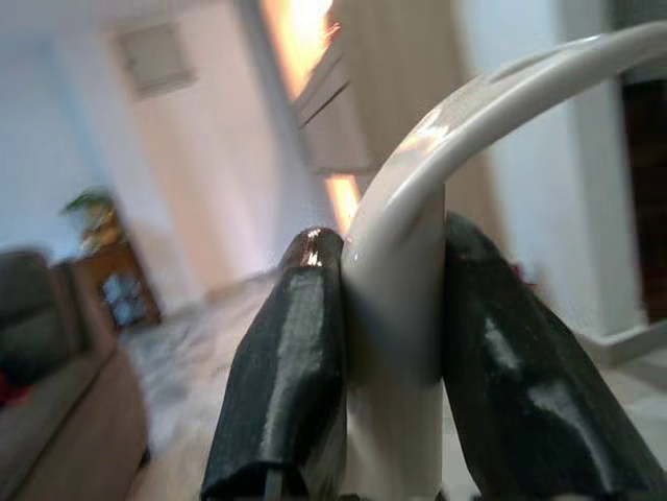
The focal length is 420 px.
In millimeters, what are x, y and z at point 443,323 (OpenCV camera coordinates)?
(20, 14, 76)

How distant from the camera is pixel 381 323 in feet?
0.239

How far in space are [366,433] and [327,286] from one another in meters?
0.039

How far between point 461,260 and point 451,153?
1.9 cm

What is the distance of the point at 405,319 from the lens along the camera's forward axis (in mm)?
73

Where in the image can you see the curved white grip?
(401, 271)

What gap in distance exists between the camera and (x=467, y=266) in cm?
6.9

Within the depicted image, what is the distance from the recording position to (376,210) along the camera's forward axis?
0.068 m

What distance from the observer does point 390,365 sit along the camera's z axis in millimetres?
77

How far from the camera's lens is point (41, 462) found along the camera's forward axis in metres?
0.898

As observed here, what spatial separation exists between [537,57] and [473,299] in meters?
0.038

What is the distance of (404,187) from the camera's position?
0.065m

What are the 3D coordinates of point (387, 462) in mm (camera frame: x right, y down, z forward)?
(12, 47, 91)

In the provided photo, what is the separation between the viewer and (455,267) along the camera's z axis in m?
0.070
